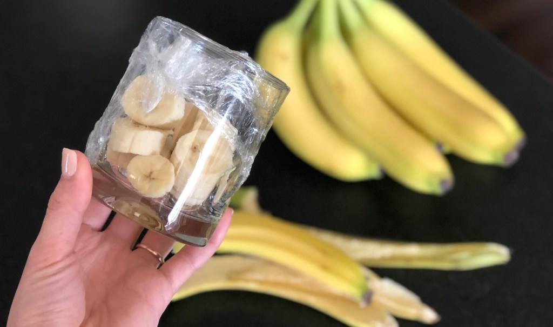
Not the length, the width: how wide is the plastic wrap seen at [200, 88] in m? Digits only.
0.078
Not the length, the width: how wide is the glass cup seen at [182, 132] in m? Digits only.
0.079
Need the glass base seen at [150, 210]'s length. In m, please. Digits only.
0.066
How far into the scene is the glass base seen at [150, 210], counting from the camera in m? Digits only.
0.348
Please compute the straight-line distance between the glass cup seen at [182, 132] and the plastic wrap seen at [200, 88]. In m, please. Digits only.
0.024
